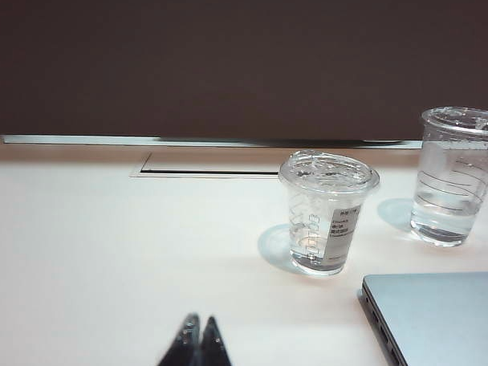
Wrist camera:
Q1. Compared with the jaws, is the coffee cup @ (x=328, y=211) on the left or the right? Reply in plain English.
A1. Horizontally, the coffee cup @ (x=328, y=211) is offset from the gripper to the right.

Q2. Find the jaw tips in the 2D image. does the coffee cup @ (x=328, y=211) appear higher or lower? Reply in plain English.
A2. The coffee cup @ (x=328, y=211) is higher in the 2D image.

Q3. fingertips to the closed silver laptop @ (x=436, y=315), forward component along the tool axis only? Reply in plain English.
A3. The remaining forward travel before the fingers are even with the closed silver laptop @ (x=436, y=315) is 14.9 centimetres.

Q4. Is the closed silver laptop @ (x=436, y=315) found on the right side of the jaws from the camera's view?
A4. Yep.

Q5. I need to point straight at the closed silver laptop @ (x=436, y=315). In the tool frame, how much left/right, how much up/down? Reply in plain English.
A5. In the end effector's frame, pointing the fingers straight at the closed silver laptop @ (x=436, y=315) calls for a shift of 17.2 centimetres to the right and 16.3 centimetres down.

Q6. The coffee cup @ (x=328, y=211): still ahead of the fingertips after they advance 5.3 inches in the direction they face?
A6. Yep.

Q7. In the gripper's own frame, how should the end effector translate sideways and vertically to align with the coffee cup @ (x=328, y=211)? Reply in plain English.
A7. The sideways and vertical offset from the gripper's axis to the coffee cup @ (x=328, y=211) is 9.1 centimetres to the right and 10.7 centimetres down.

